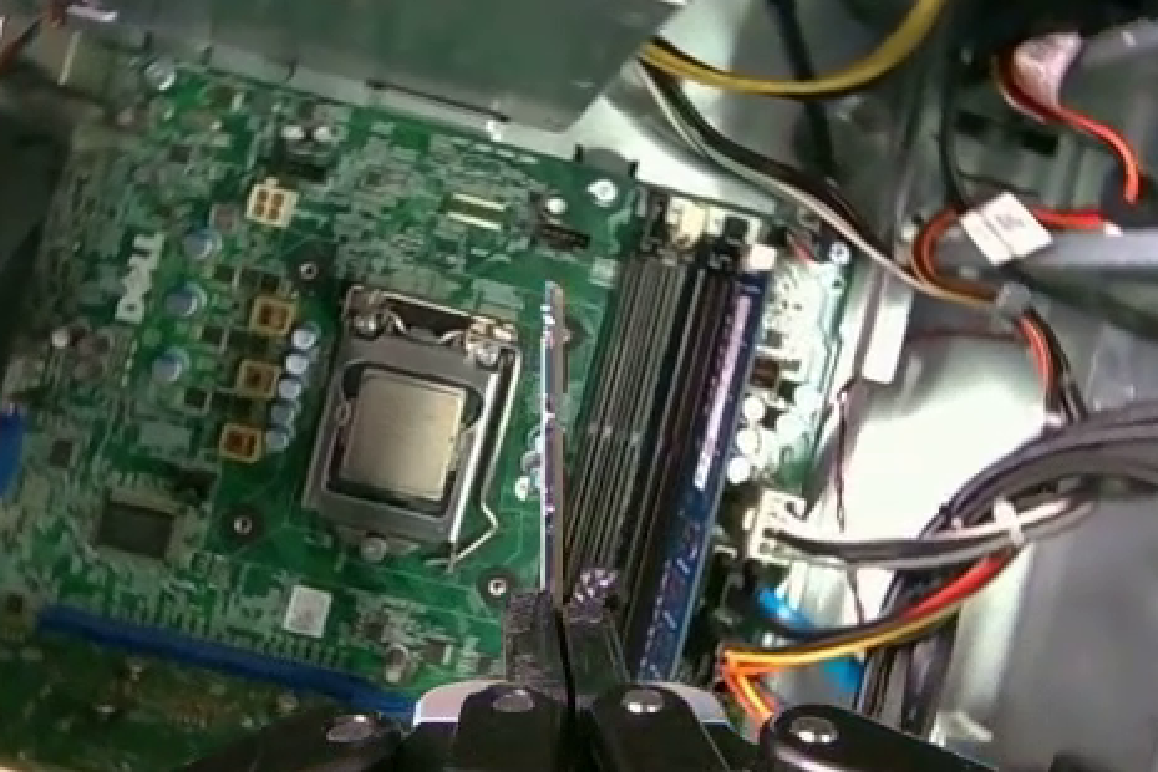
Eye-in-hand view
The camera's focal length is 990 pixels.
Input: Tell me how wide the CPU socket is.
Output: 4.9 cm
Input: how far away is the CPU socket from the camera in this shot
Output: 28.0 cm
